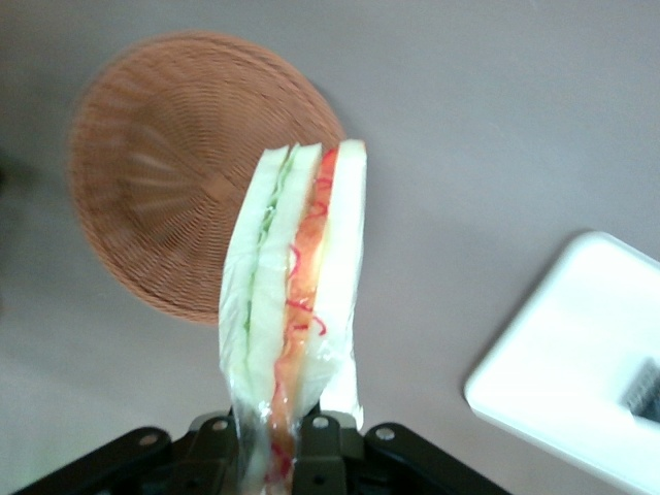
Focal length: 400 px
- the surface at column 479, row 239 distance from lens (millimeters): 458
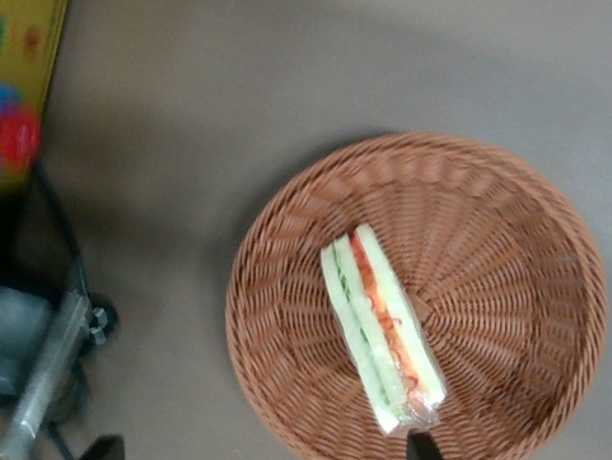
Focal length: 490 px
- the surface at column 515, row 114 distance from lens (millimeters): 393
